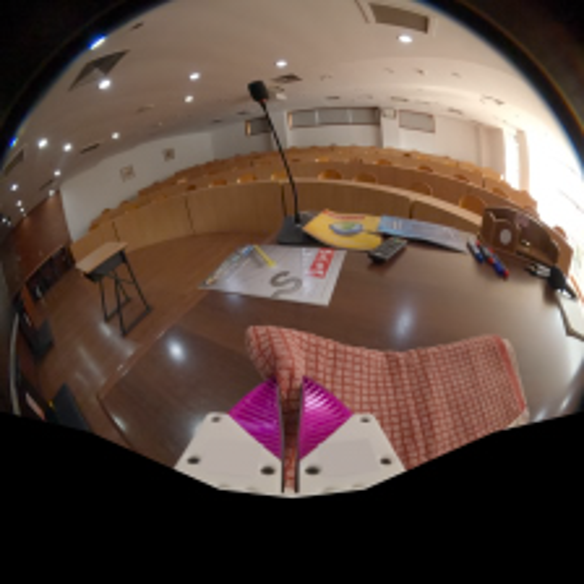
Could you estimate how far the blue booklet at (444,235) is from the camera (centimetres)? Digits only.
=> 56.6
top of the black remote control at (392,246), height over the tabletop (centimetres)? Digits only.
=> 2.2
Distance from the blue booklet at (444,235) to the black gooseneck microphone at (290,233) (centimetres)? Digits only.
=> 46.9
